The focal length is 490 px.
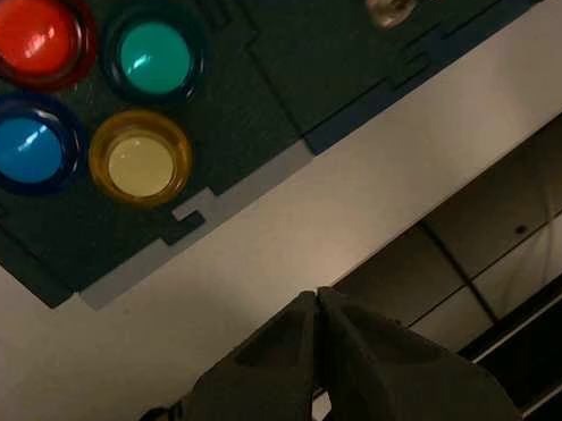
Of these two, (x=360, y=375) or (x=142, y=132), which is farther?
(x=142, y=132)

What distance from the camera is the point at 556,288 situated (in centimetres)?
35.3

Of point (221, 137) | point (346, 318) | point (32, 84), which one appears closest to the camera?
point (346, 318)

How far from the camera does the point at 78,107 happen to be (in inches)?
6.22

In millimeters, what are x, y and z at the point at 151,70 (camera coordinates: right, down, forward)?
(-40, -44, 155)

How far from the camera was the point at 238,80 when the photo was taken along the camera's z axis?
17.4 cm

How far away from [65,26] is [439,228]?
39.6 cm

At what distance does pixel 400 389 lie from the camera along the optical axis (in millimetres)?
78

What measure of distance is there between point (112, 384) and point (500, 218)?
356 mm

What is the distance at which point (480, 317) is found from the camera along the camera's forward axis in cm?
46.4

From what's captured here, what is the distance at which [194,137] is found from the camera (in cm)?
17.7

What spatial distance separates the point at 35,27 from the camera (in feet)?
0.458

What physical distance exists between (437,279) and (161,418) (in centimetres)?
27.1

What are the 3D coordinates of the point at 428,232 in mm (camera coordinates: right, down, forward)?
(143, 21, 474)

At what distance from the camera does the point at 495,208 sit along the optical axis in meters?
0.455

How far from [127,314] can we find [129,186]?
5.80 inches

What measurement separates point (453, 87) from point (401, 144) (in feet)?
0.143

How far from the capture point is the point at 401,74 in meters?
0.187

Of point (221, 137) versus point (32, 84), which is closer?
point (32, 84)

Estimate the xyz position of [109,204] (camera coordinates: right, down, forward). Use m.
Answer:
(-0.060, -0.002, 0.174)

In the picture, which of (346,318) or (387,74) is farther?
(387,74)

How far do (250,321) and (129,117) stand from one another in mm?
183

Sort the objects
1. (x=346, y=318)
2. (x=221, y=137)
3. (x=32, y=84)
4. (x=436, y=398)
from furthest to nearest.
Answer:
(x=221, y=137)
(x=32, y=84)
(x=346, y=318)
(x=436, y=398)
